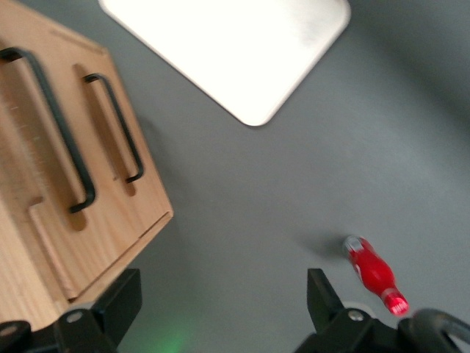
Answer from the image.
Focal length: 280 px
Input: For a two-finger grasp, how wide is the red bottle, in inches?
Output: Roughly 2 inches.
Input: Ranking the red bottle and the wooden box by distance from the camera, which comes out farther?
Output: The red bottle.
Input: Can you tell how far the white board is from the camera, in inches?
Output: Roughly 20 inches.
